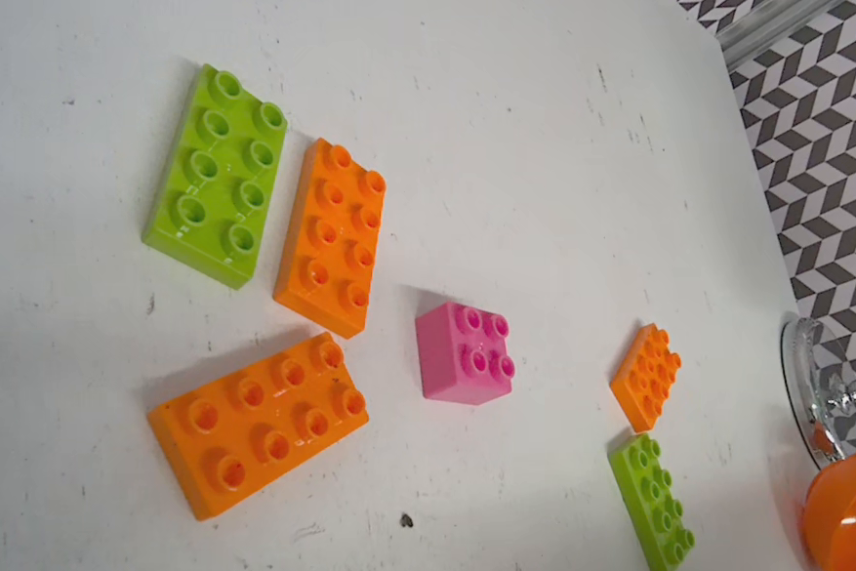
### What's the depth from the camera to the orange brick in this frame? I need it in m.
0.192 meters.

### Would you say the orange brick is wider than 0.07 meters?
No.

